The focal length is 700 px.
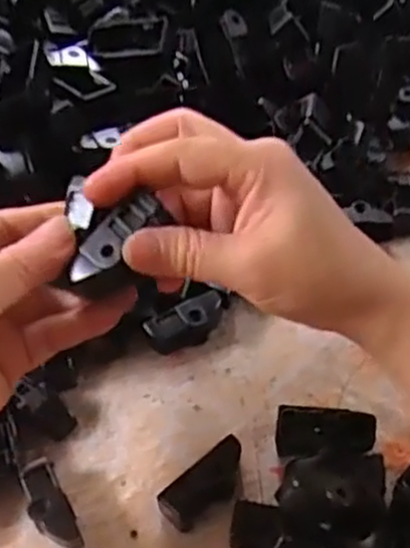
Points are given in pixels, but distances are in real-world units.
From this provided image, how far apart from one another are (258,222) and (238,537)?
0.143 meters

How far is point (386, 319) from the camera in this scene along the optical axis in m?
0.292

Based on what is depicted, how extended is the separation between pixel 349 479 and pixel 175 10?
1.089 feet

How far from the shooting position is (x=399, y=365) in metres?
0.303

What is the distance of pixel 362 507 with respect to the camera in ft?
0.978

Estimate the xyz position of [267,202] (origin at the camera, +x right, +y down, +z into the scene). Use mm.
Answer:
(26, -27, 288)

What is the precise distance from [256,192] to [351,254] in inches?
1.76

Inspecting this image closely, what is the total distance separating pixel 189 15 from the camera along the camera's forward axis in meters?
0.498

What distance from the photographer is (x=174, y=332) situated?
384mm

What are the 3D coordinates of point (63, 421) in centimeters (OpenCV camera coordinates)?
(-7.2, 7.7, 36.3)

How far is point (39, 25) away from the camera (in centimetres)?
47.1

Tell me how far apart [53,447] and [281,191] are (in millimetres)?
177

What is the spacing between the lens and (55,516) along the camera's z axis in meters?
0.319

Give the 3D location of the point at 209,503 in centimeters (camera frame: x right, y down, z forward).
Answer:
(0.2, 11.1, 32.7)

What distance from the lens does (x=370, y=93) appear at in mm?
474

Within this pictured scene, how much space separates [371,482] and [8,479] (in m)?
0.175

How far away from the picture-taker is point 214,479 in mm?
328

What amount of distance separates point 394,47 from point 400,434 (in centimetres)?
26.1
